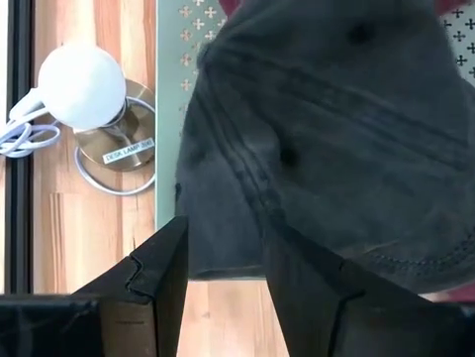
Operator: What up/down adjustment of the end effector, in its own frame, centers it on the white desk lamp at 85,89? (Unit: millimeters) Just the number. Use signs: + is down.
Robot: -40
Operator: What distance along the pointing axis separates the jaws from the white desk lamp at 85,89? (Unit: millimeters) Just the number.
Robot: 123
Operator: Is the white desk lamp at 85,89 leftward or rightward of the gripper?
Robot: left
